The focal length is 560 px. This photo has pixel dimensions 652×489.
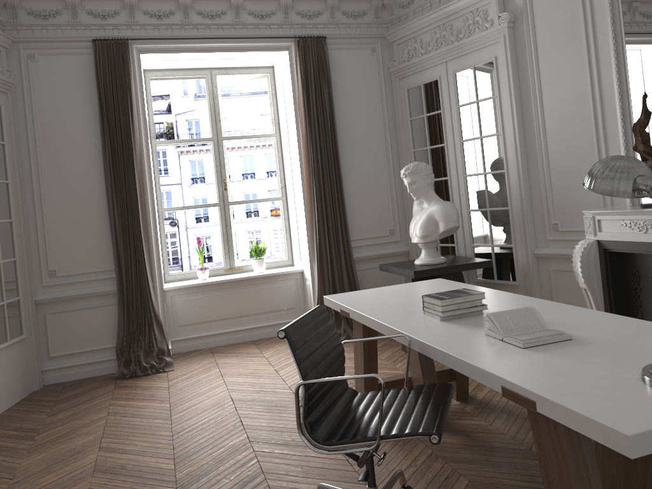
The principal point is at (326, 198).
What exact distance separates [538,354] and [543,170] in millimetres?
2945

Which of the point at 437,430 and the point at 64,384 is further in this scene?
the point at 64,384

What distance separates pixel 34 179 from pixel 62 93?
834mm

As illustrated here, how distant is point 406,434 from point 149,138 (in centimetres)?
491

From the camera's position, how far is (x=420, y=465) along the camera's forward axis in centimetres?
288

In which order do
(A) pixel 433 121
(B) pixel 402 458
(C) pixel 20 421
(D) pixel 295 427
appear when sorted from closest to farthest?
(B) pixel 402 458, (D) pixel 295 427, (C) pixel 20 421, (A) pixel 433 121

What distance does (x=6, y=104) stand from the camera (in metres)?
4.94

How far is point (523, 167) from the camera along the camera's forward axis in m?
4.81

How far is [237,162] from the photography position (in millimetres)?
9228

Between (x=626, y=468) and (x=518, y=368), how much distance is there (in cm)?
49

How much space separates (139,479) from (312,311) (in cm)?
152

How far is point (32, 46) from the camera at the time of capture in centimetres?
518

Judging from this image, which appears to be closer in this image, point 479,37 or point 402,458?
point 402,458

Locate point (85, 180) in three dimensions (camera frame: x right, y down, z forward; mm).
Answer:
(-2254, -172, 5278)

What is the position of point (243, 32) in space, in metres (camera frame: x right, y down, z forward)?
(-0.84, -1.69, 5.74)

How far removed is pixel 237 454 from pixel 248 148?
6.53 meters

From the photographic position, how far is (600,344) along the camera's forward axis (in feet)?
6.97

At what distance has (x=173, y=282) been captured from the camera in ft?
20.1

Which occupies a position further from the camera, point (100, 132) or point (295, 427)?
point (100, 132)

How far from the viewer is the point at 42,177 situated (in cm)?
517

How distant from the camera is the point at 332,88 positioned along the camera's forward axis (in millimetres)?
5956

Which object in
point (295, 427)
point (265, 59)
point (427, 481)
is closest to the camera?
point (427, 481)

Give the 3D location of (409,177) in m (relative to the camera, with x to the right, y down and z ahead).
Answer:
(0.74, -0.19, 4.98)
